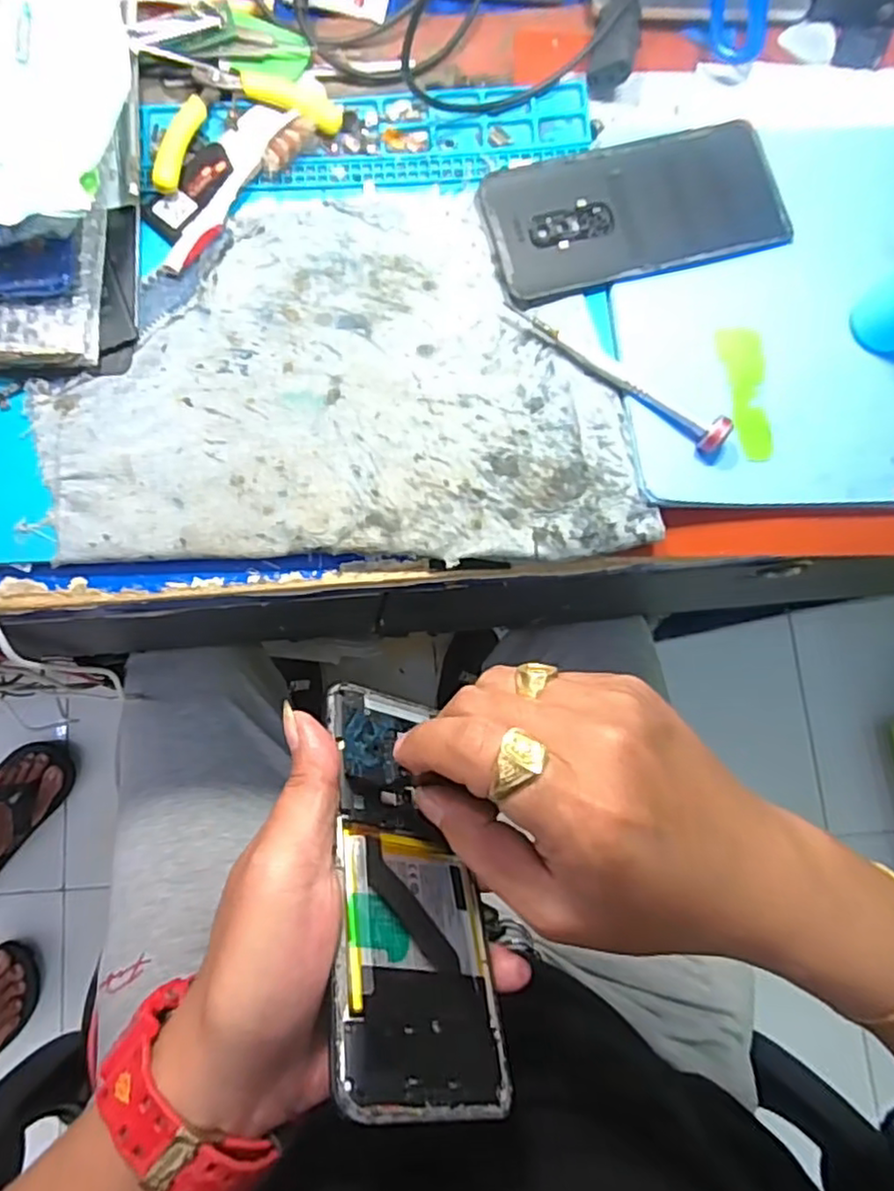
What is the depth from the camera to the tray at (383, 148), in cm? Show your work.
Opposite edges: (145, 156), (594, 129)
Physical span across the view ≈ 23.8 cm
Span in the image = sqrt((594 - 145)^2 + (156 - 129)^2) = 450 px
Focal length ≈ 670 px
Distance = focal length * physical span / span in the image = 670 * 23.8 / 450 = 35.4 cm
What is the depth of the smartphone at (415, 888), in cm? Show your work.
Opposite edges: (401, 698), (423, 1124)
Physical span across the view ≈ 16.9 cm
Span in the image = sqrt((423 - 401)^2 + (1124 - 698)^2) = 427 px
Distance = focal length * physical span / span in the image = 670 * 16.9 / 427 = 26.5 cm
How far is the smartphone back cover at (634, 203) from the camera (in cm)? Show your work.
Opposite edges: (490, 245), (772, 176)
Physical span across the view ≈ 14.9 cm
Span in the image = sqrt((772 - 490)^2 + (245 - 176)^2) = 290 px
Distance = focal length * physical span / span in the image = 670 * 14.9 / 290 = 34.4 cm
